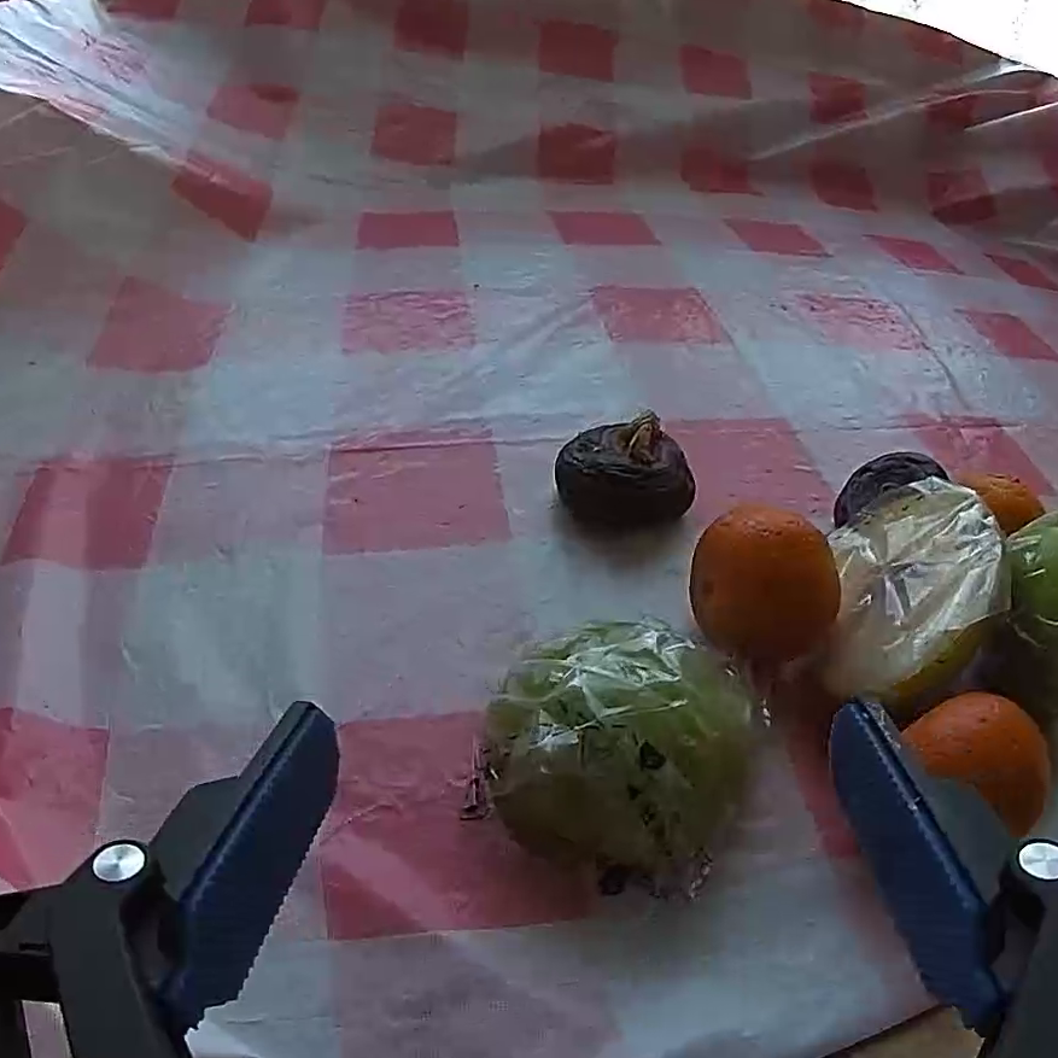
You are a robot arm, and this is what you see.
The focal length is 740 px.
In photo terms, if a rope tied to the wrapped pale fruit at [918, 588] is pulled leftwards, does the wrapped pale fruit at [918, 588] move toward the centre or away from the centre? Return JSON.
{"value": "toward the centre"}

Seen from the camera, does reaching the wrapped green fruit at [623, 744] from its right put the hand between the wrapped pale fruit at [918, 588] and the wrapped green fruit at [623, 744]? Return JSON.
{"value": "yes"}

